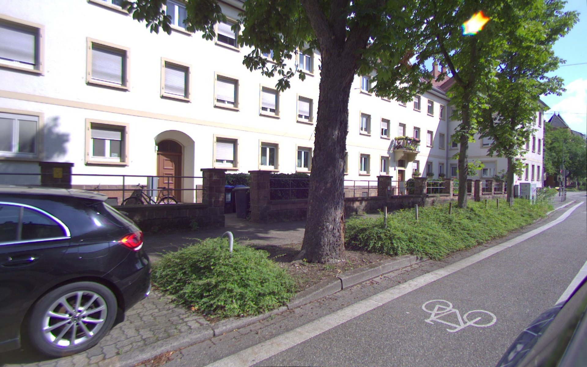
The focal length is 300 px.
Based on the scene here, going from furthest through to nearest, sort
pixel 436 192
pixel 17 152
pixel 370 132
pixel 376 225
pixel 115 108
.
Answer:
pixel 370 132 > pixel 436 192 > pixel 115 108 > pixel 17 152 > pixel 376 225

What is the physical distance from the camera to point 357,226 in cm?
672

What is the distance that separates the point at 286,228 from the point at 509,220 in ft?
25.2

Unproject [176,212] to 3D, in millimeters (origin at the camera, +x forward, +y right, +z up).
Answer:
(7843, -2916, -796)

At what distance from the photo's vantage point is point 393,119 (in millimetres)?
25469

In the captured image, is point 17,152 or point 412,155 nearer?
point 17,152

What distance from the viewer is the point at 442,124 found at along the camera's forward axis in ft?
104

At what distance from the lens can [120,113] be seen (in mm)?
12376

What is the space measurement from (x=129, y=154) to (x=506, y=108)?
56.6ft

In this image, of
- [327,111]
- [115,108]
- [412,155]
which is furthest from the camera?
[412,155]

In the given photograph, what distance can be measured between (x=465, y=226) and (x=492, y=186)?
1974cm

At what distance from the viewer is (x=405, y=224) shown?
668cm

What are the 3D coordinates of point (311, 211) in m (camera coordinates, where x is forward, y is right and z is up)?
(5.44, 0.39, -0.55)

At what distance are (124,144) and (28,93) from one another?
132 inches

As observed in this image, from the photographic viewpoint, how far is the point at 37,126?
10.8m

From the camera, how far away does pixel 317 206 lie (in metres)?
5.37

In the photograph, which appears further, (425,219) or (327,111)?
(425,219)

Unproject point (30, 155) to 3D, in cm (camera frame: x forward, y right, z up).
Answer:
(1074, -918, 83)

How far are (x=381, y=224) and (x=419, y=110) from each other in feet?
82.8

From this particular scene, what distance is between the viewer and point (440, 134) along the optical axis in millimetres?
31265

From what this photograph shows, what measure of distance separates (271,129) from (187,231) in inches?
412

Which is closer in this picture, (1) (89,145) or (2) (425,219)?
(2) (425,219)

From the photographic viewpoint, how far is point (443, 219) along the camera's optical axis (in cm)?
813
